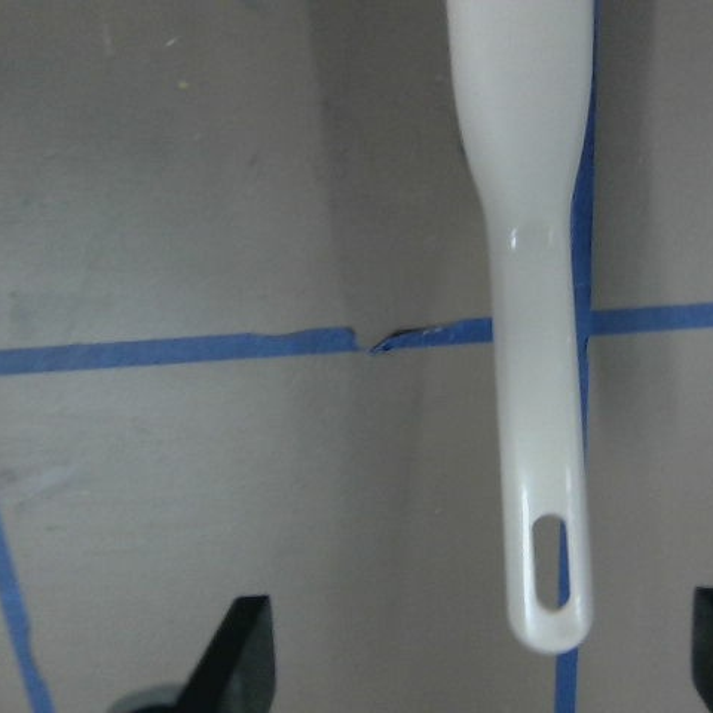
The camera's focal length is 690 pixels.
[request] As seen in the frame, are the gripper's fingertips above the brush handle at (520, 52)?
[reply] No.
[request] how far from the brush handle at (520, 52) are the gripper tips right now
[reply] 14.0 cm from the fingertips.
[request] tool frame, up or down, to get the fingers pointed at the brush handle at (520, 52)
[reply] Move the gripper up.
